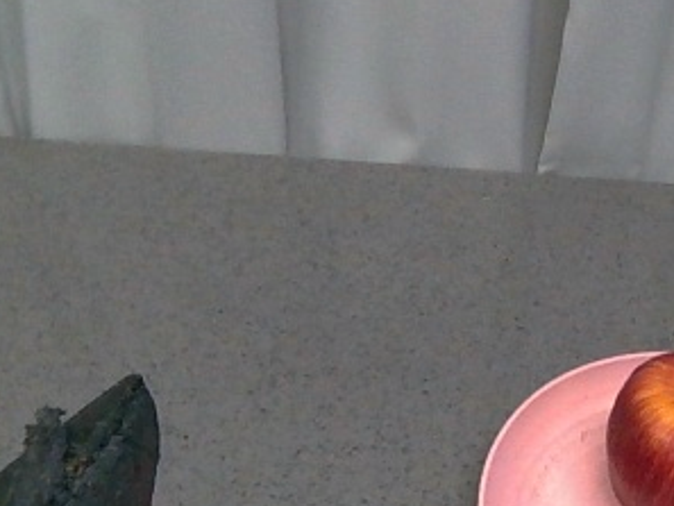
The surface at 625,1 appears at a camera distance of 60.6 centimeters.
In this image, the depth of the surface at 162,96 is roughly 71.5 centimeters.
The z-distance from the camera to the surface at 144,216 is 65.3 centimeters.
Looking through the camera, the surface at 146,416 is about 10.0 centimeters away.
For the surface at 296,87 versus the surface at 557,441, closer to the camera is the surface at 557,441.
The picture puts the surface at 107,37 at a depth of 69.3 centimeters.
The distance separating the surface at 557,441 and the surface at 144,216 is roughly 34.2 centimeters.
